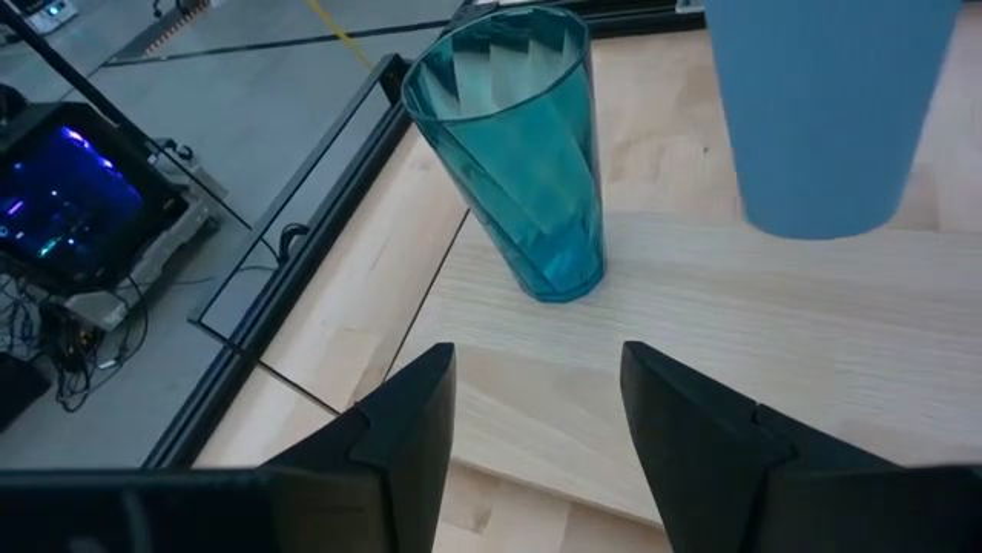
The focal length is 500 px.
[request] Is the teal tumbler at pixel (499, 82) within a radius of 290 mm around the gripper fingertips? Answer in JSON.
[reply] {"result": true}
